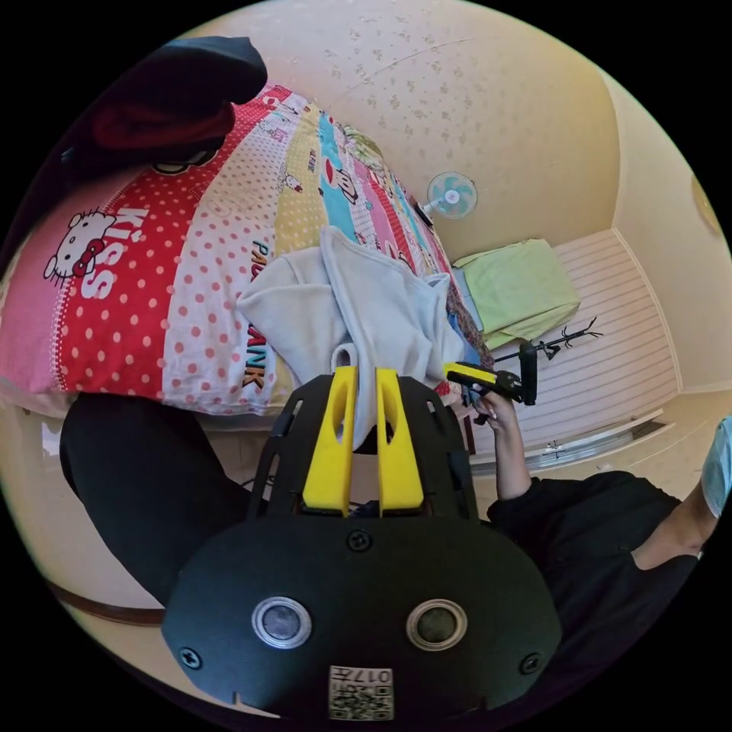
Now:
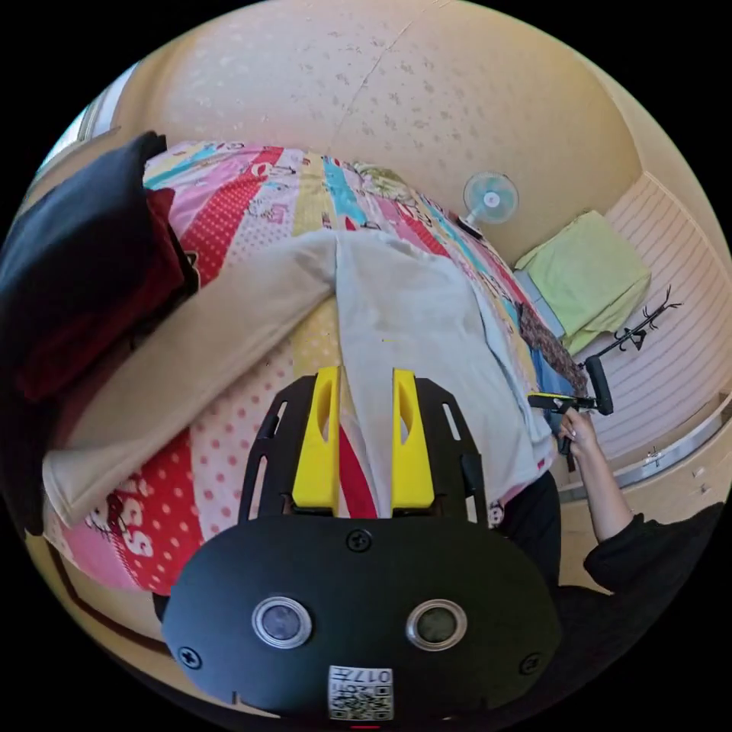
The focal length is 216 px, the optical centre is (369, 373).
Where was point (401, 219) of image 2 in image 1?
[368, 182]
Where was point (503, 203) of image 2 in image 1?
[461, 204]
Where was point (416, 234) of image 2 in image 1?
[378, 197]
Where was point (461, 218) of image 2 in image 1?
[419, 204]
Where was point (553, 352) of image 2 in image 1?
[467, 324]
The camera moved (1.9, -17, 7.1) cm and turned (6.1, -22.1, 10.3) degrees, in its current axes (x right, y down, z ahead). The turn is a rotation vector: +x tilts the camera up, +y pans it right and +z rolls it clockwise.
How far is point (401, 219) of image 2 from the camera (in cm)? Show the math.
Same point in image 1: (368, 182)
Lens distortion: too large to triangulate
Estimated depth: about 68.7 cm
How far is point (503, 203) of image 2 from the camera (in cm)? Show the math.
Same point in image 1: (461, 204)
Lens distortion: too large to triangulate
Estimated depth: about 90.3 cm
